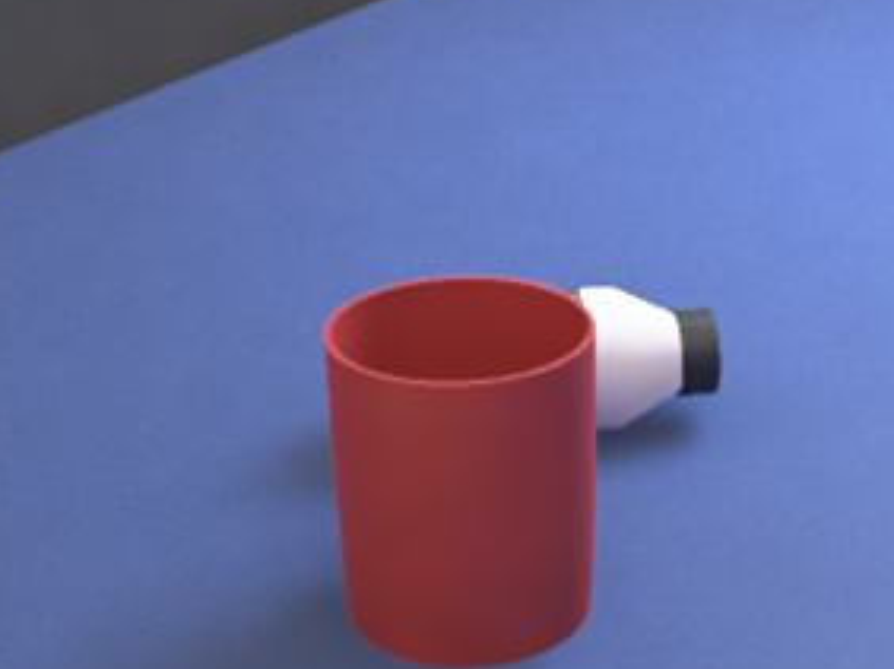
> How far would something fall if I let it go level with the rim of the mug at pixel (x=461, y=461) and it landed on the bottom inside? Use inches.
approx. 3.2 inches
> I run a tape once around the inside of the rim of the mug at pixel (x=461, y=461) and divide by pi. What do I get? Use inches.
approx. 2.8 inches
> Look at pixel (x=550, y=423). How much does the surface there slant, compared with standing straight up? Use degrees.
approx. 0 degrees
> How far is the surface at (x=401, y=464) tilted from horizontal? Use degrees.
approx. 90 degrees
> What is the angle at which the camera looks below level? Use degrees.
approx. 24 degrees
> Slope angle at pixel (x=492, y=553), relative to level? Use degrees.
approx. 89 degrees
